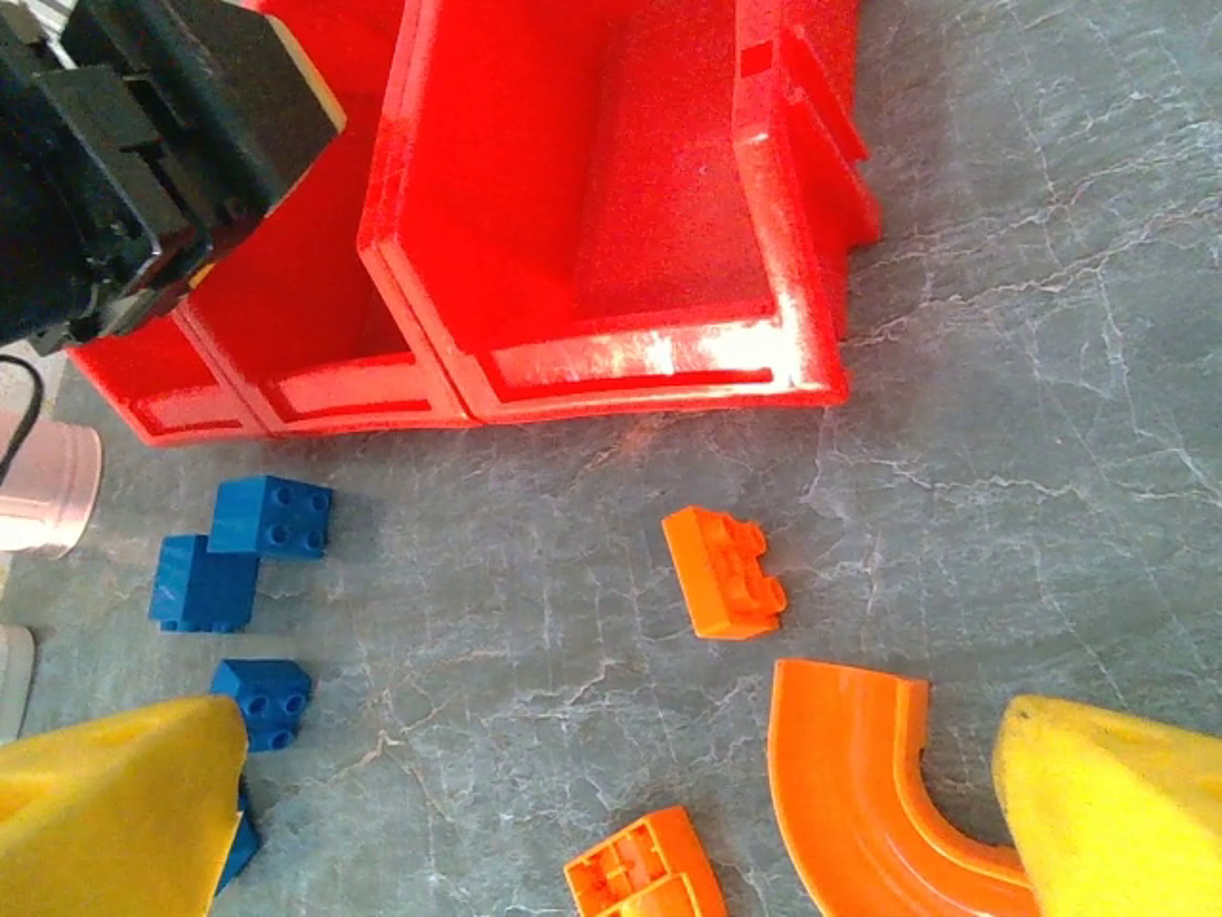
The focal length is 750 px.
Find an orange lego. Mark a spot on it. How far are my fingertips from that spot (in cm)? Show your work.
Where the fingertips would meet: pixel (621, 733), depth ≈ 9.3 cm
Orange lego: pixel (736, 602), depth ≈ 18.1 cm
Forward = object depth − fingertip depth = 18.1 − 9.3 = 8.8 cm
Right of the fingertips ≈ 2.8 cm
Down from the fingertips ≈ 0.1 cm
Distance = √(forward² + right² + down²) = √(8.8² + 2.8² + 0.1²) = 9.2 cm
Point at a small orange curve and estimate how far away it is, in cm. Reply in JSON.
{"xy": [871, 845], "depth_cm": 16.5}
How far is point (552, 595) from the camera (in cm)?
24.8
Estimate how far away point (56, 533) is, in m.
0.471
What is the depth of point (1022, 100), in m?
0.196
